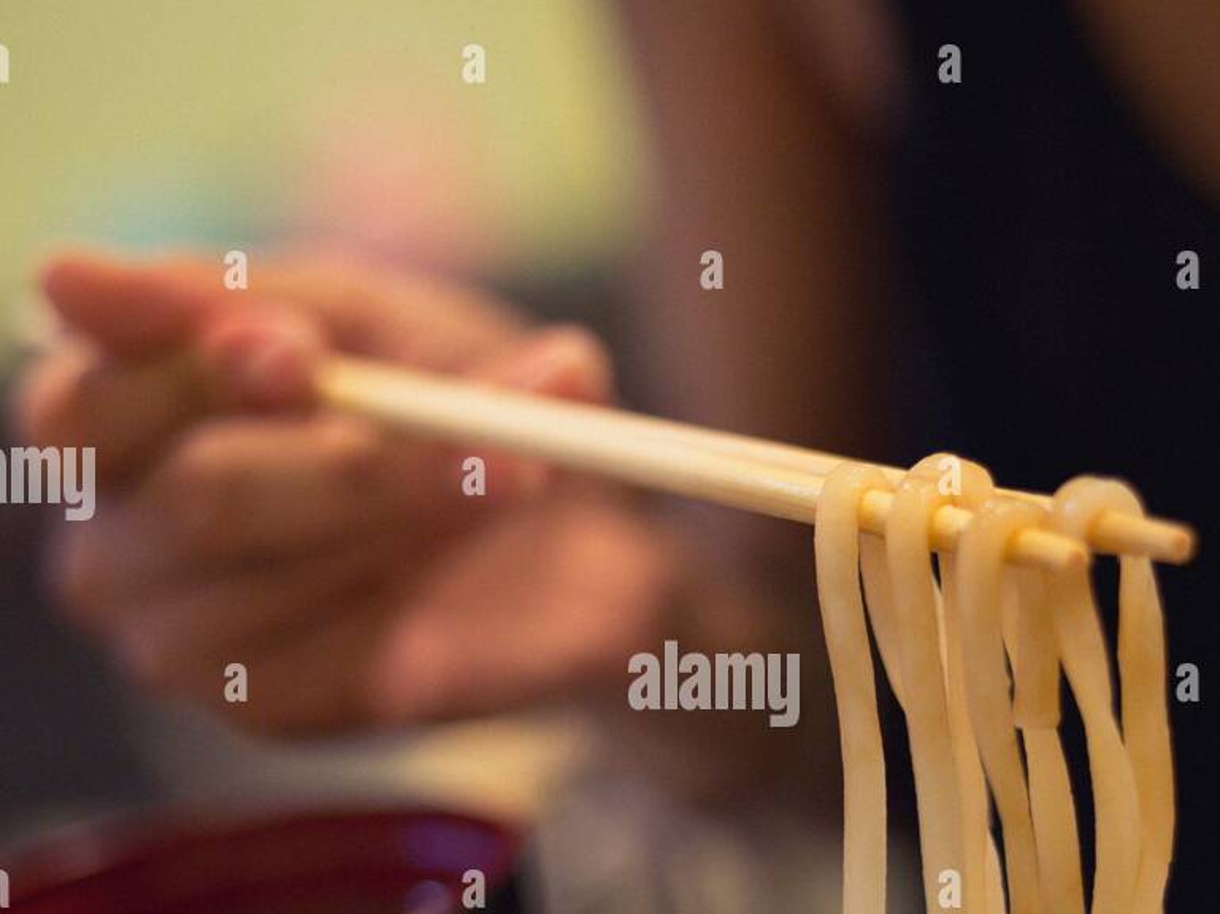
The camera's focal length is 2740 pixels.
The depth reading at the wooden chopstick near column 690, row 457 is 0.45m.
